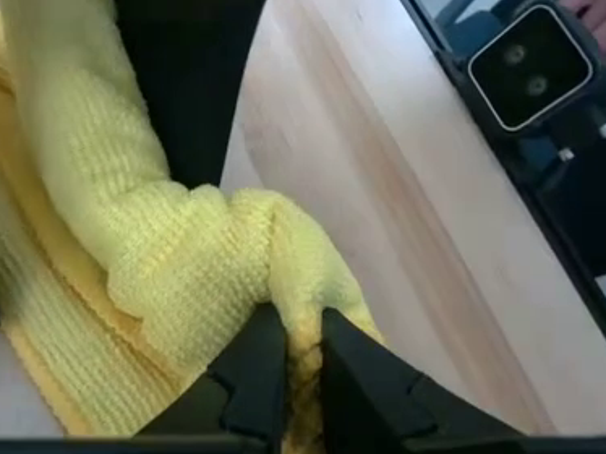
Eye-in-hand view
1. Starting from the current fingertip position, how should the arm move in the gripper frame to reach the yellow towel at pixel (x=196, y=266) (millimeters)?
20 to the left, then 15 up, then 3 back
